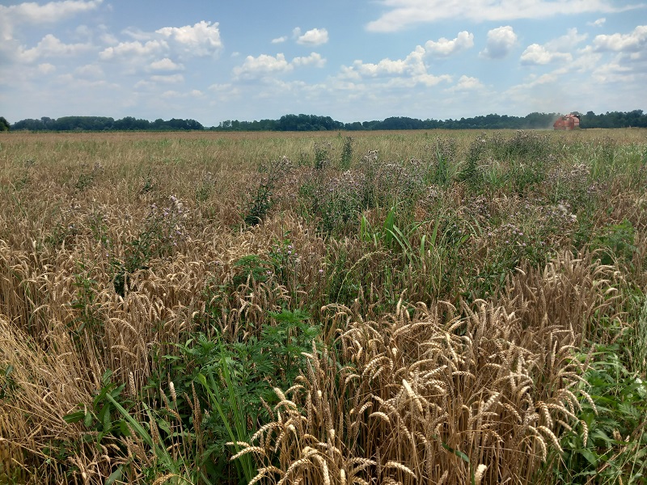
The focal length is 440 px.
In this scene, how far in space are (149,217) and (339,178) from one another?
3.52m

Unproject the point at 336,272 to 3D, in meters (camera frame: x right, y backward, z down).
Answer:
(0.12, -3.80, 0.26)

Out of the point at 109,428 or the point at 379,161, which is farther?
the point at 379,161

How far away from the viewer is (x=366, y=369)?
77.4 inches

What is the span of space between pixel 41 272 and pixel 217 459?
3.03m

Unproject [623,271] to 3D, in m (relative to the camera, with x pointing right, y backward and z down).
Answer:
(2.81, -4.10, 0.27)

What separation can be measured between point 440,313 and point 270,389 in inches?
61.5

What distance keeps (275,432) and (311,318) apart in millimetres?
1119

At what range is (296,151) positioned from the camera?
14031mm

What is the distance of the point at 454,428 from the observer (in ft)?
6.29

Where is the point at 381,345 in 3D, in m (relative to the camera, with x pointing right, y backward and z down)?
(0.34, -2.54, 0.60)

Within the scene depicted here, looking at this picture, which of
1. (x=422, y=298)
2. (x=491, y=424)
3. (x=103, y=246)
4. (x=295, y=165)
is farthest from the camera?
(x=295, y=165)

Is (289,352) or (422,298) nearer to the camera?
(289,352)

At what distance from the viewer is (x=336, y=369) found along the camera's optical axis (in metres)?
2.28

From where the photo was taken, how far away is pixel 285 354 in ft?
8.46

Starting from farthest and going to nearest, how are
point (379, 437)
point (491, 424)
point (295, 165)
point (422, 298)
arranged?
point (295, 165) → point (422, 298) → point (379, 437) → point (491, 424)

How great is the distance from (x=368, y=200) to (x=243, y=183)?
328 centimetres

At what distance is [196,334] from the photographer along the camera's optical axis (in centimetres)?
313

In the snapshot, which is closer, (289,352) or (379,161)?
(289,352)

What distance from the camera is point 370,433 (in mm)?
2184

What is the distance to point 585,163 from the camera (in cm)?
817

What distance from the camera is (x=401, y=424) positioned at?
5.98 ft

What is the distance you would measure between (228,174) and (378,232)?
5650 millimetres
